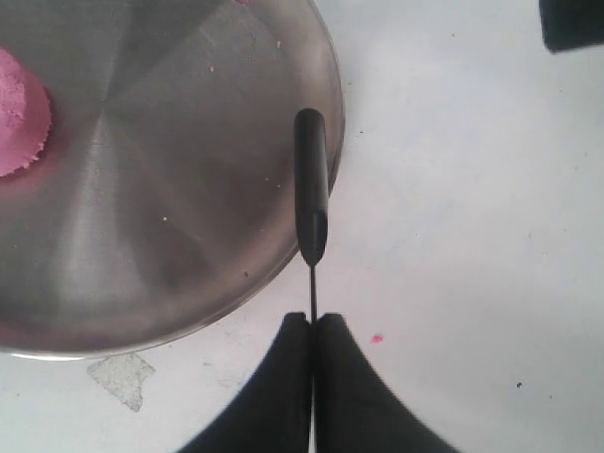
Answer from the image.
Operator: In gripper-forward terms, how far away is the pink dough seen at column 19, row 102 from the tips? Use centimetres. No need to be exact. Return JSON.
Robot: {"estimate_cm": 13}
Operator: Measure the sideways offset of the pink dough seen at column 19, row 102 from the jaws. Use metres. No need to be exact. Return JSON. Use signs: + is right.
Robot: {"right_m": -0.13}
